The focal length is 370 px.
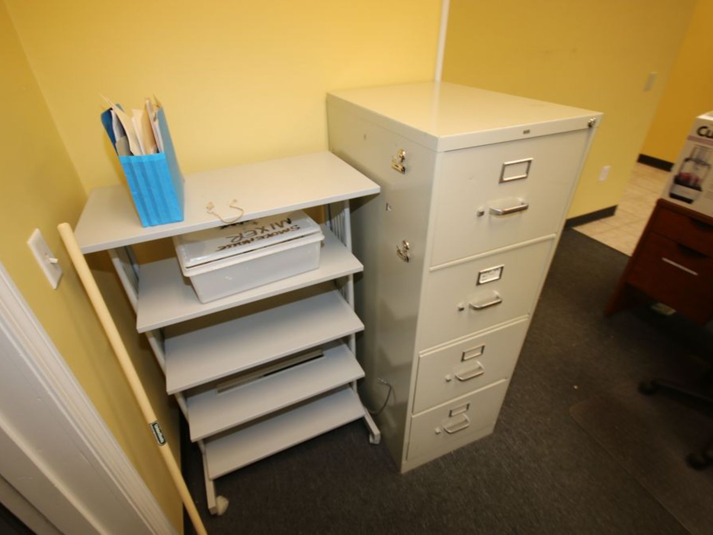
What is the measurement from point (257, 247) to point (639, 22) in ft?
8.52

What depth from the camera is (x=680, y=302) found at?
5.72 ft

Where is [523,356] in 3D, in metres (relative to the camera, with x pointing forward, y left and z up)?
(1.89, -0.84, -0.45)

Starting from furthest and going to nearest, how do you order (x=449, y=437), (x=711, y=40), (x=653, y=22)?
(x=711, y=40) > (x=653, y=22) > (x=449, y=437)

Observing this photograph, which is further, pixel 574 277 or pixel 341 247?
pixel 574 277

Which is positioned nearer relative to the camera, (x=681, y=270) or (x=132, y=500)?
(x=132, y=500)

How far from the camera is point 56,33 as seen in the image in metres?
0.90

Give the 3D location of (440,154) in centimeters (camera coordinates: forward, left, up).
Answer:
(79, -18, 24)

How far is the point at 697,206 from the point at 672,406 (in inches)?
33.8

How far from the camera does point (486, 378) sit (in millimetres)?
1334

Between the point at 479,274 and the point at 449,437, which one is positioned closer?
the point at 479,274

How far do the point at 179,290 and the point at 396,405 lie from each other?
2.66 ft

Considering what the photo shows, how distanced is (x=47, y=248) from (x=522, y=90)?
221 cm

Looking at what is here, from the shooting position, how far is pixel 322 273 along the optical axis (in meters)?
1.11

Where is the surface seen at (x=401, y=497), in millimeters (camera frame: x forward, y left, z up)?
(1350, -161, -828)

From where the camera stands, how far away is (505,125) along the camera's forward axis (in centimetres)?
83

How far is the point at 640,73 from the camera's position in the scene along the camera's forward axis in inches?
93.8

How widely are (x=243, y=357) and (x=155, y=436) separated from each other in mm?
326

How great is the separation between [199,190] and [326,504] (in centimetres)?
115

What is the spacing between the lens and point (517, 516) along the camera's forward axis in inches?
51.0

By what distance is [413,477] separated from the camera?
1.41m

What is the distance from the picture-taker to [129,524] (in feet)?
2.89

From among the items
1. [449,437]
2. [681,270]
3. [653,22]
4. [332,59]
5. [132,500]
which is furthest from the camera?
[653,22]
